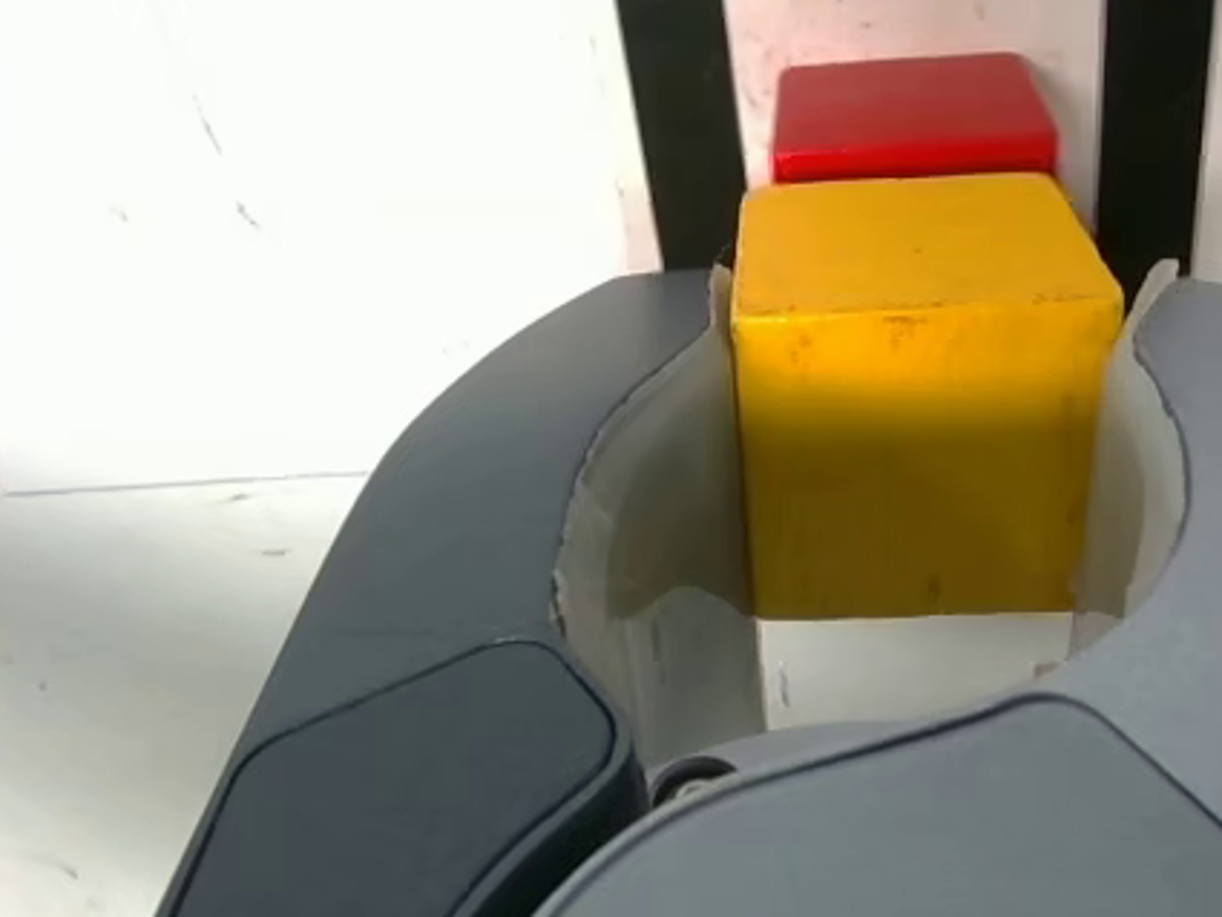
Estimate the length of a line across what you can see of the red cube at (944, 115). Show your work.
True size: about 3.9 cm
Edges: (779, 121), (1049, 112)
Size in the image = sqrt((1049 - 779)^2 + (121 - 112)^2) = 270 px
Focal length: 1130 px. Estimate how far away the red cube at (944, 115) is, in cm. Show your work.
Distance from the camera = focal length * true size / size in the image = 1130 * 3.9 / 270 = 16.3 cm
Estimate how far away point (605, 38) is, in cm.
19.0
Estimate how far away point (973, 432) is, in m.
0.12
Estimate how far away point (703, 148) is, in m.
0.20
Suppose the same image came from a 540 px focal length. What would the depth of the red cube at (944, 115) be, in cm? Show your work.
Distance from the camera = focal length * true size / size in the image = 540 * 3.9 / 270 = 7.8 cm
